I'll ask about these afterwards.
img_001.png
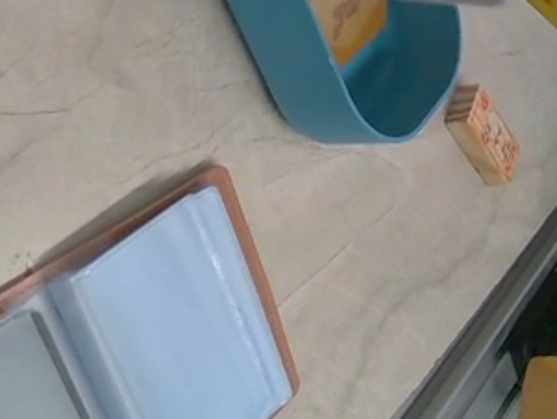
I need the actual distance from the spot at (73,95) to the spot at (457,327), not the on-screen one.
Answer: approx. 10.6 inches
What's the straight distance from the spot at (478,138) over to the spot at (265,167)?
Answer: approx. 6.3 inches
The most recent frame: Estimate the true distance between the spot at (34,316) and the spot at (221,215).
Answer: approx. 3.1 inches
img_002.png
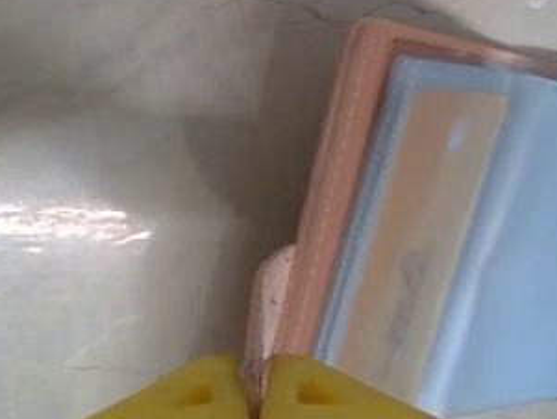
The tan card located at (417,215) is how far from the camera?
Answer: approx. 6.9 inches
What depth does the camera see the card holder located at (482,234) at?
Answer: approx. 7.5 inches
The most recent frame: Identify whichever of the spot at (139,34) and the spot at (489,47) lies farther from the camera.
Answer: the spot at (489,47)
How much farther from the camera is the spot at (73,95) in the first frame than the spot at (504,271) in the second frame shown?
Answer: 1.6 inches
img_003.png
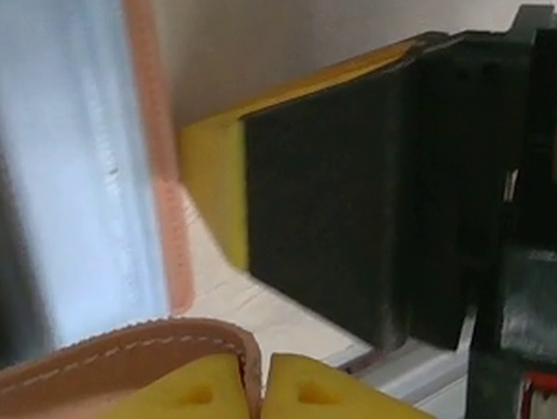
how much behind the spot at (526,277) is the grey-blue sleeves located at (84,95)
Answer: approx. 2.1 inches
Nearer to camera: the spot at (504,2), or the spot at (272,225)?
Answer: the spot at (272,225)
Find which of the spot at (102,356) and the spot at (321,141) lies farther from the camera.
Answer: the spot at (321,141)
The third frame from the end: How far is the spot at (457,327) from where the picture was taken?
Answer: approx. 16.6 inches
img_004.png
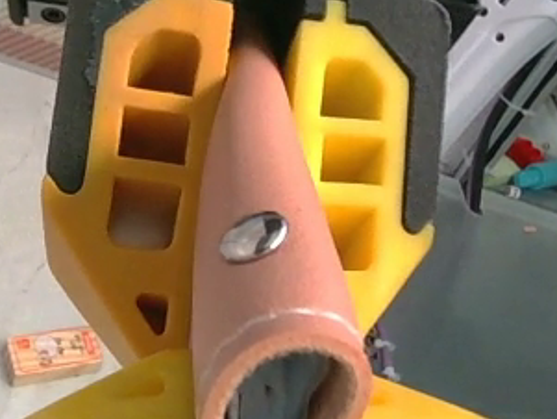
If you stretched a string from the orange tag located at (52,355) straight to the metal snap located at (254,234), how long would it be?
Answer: approx. 17.9 inches
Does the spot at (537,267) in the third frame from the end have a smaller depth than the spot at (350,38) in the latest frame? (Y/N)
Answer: N
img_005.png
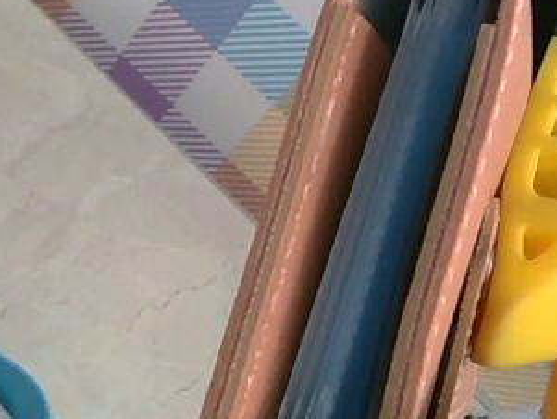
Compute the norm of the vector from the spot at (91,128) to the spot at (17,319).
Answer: approx. 9.5 inches
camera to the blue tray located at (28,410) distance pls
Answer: approx. 17.1 inches
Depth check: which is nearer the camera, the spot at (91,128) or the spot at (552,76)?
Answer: the spot at (552,76)
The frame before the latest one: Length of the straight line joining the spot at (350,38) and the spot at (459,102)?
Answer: approx. 14.1 inches
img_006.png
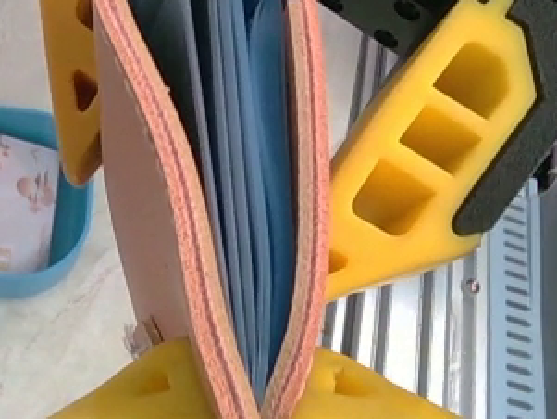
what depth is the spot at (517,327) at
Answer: approx. 19.8 inches
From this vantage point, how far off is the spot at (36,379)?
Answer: approx. 15.5 inches
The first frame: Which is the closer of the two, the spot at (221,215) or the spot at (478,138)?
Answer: the spot at (221,215)
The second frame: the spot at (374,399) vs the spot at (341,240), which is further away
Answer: the spot at (341,240)
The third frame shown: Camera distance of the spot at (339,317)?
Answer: approx. 6.2 inches
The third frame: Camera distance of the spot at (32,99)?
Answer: approx. 6.3 inches
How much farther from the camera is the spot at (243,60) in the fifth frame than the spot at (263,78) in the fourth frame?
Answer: 27.1 inches
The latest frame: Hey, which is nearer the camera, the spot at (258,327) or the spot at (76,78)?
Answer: the spot at (258,327)
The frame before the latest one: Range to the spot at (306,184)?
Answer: approx. 3.1 inches
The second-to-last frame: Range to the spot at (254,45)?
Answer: approx. 30.9 inches
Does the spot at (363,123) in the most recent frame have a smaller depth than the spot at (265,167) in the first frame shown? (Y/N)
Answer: Y
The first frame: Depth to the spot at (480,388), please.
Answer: approx. 17.3 inches
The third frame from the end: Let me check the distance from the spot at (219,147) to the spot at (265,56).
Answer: approx. 1.4 inches
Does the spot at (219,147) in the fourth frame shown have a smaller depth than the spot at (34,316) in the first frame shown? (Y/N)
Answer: Y
